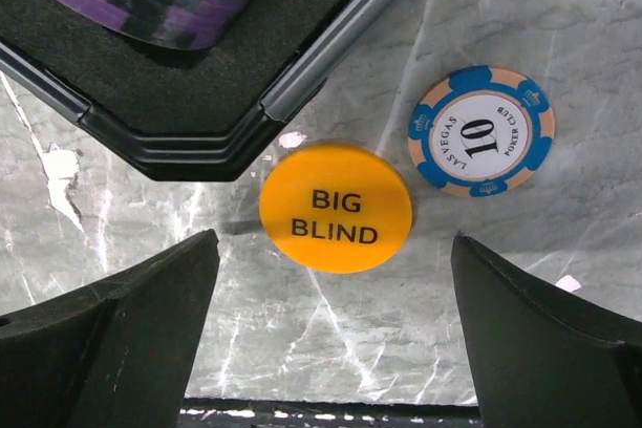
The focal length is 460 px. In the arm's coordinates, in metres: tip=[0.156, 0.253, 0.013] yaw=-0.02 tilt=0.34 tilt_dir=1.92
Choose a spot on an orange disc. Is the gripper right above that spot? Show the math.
Orange disc: at (336, 207)
Where the gripper would land: (333, 239)
Error right in the image ≈ 0.001 m
Error up in the image ≈ 0.013 m
Image right, in the arm's axes = (cos(yaw), sin(yaw)) = (cos(-0.02), sin(-0.02)) = (1.000, -0.020)
Image up, in the arm's axes = (-sin(yaw), cos(yaw)) = (0.020, 1.000)
Move = error right × image right + error up × image up = 0.001 × (1.000, -0.020) + 0.013 × (0.020, 1.000) = (0.001, 0.013) m
Target = tip + move = (0.156, 0.253) + (0.001, 0.013) = (0.157, 0.266) m
Length of the move = √(0.001² + 0.013²) = 0.013 m
Lined up (within 0.02 m)? 0.013 < 0.02, so yes
